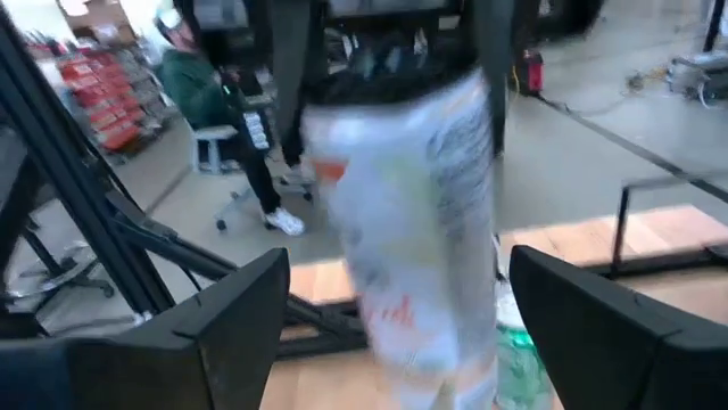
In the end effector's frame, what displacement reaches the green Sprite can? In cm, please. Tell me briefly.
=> 13.8 cm to the right, 21.7 cm down and 16.3 cm forward, relative to the hand.
